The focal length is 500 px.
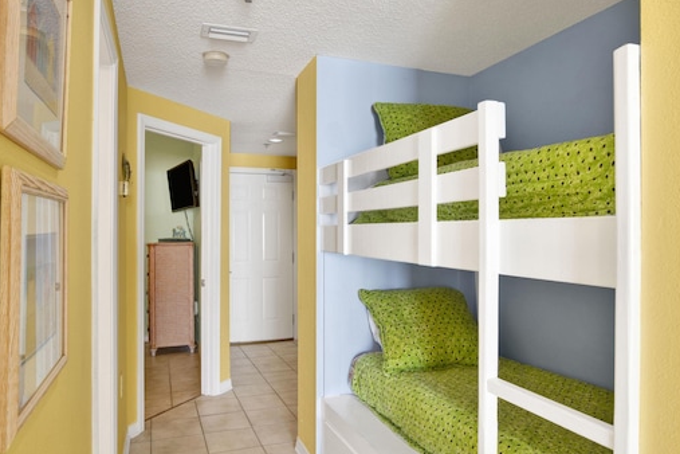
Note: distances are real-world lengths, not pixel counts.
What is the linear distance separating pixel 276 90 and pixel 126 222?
4.34 ft

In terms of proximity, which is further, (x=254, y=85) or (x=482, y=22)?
(x=254, y=85)

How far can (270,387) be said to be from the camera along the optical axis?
4.35 m

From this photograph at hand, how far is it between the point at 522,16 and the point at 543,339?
1.56 meters

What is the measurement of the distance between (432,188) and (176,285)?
4.48m

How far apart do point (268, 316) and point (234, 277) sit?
65cm

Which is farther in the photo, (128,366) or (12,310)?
(128,366)

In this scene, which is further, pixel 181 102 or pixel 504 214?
pixel 181 102

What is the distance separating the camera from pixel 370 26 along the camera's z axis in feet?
7.74

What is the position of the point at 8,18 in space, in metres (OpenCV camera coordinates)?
(-0.45, -0.29, 0.70)

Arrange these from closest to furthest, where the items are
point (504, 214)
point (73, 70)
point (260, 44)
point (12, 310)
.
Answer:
point (12, 310) → point (73, 70) → point (504, 214) → point (260, 44)

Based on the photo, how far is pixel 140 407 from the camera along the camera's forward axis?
341cm

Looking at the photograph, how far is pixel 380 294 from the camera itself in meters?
2.69

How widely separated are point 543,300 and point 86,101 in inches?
86.4

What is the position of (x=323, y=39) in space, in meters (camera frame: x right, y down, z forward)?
(-0.08, -0.94, 2.52)

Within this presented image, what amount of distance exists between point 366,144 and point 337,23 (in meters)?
0.72

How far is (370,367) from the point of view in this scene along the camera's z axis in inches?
99.6

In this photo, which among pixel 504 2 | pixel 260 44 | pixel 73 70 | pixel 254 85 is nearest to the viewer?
pixel 73 70

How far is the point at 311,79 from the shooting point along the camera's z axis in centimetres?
284

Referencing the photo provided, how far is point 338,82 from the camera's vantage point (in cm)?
278

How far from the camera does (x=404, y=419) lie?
6.92 feet

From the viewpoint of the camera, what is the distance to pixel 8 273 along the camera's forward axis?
27.3 inches

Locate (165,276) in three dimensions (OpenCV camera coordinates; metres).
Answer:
(-1.90, 0.54, 5.48)
